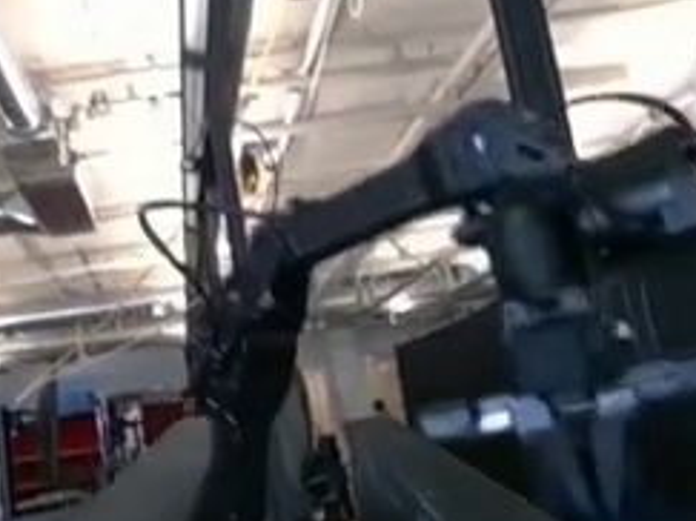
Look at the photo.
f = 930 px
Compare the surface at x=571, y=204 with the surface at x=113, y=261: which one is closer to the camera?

The closer one is the surface at x=571, y=204.

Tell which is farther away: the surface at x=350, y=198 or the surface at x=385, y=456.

That would be the surface at x=350, y=198.

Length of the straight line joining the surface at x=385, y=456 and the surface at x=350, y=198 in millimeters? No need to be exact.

The distance is about 570 mm.

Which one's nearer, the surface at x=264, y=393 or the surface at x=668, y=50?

The surface at x=264, y=393, by the look of it.

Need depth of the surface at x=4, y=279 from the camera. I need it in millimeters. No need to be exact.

Close to 5149 mm.

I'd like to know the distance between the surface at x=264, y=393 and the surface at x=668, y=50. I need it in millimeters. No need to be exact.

Close to 4026 mm.

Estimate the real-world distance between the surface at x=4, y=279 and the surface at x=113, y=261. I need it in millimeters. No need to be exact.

Straight line: 637 mm.

